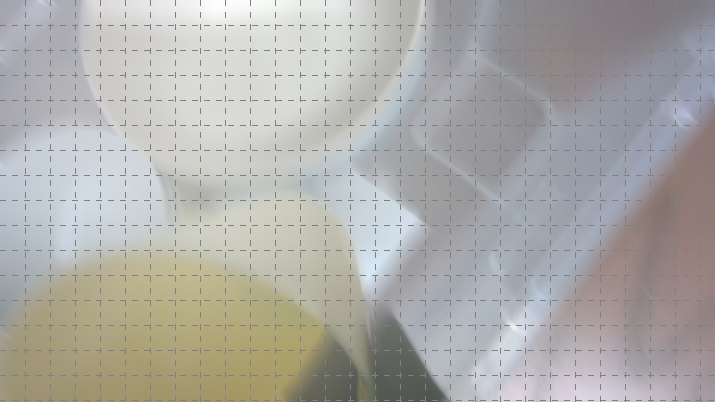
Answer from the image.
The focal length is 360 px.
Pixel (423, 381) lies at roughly 60 mm from the camera.
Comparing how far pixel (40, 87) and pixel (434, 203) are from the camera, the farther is pixel (40, 87).
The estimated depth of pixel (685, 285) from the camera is 220 mm.
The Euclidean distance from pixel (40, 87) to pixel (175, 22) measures 170 mm.
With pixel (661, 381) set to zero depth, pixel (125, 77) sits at -32 mm.
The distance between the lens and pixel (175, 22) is 208 mm.
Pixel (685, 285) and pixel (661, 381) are 60 mm apart.
